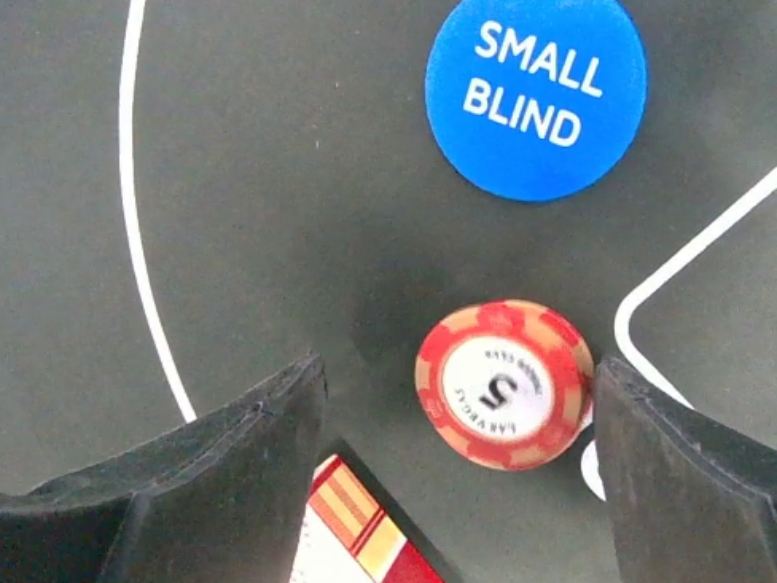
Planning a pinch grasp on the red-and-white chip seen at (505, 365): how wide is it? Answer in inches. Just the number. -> 1.6
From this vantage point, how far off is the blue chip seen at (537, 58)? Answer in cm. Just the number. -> 13.4
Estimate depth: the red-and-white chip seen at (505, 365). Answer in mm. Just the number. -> 143
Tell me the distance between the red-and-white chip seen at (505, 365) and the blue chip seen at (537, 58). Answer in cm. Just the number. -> 6.8
